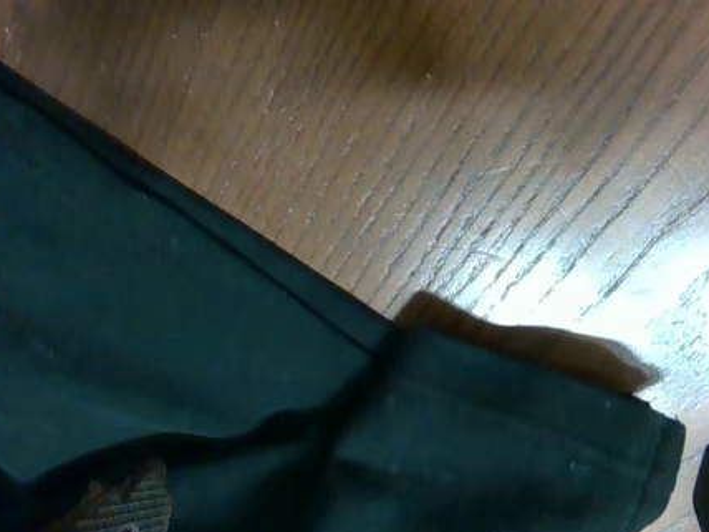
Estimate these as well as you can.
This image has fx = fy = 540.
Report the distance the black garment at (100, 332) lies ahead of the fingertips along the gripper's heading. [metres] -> 0.074 metres from the fingertips.
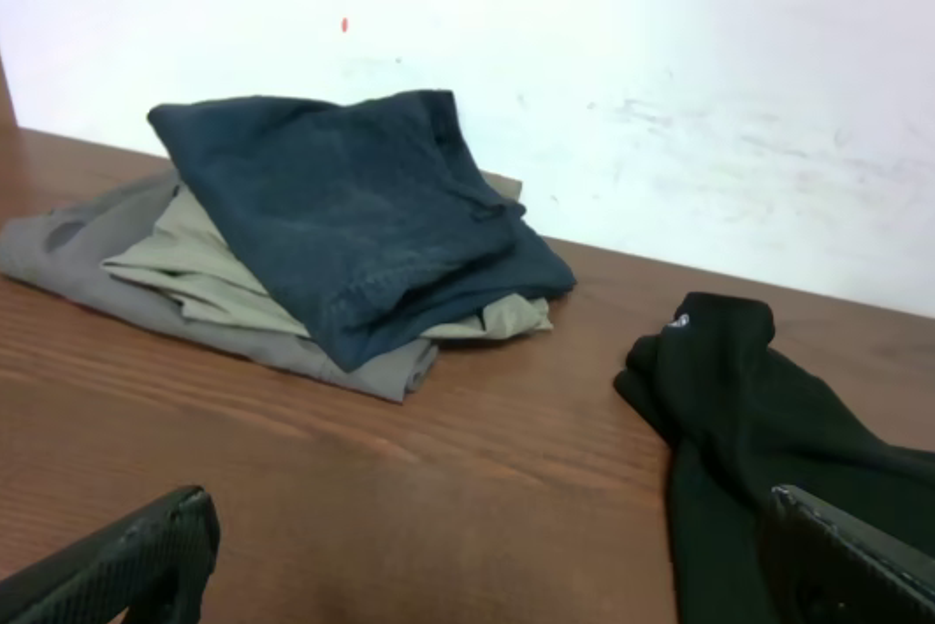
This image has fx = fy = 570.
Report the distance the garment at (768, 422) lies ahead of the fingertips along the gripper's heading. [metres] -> 0.205 metres from the fingertips.
